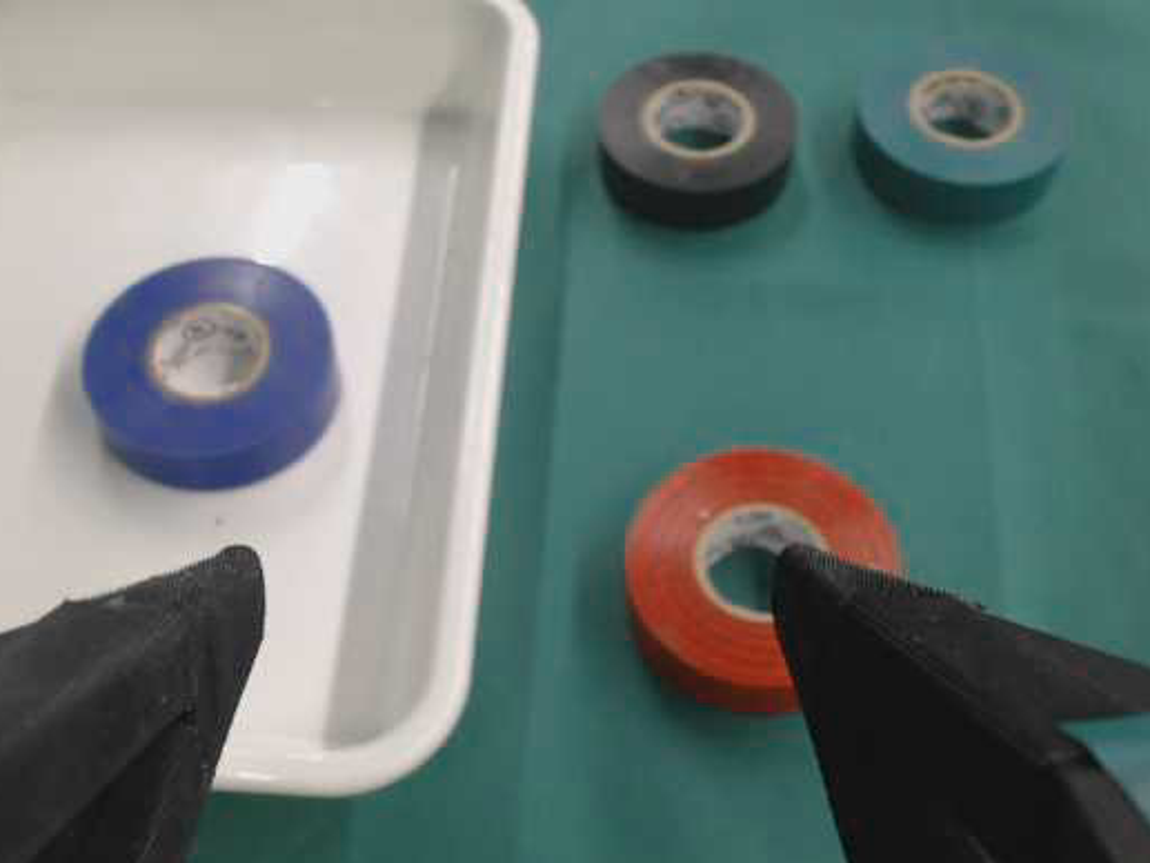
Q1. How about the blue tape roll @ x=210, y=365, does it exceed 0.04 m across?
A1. Yes

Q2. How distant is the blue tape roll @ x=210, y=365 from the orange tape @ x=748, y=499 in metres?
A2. About 0.171 m

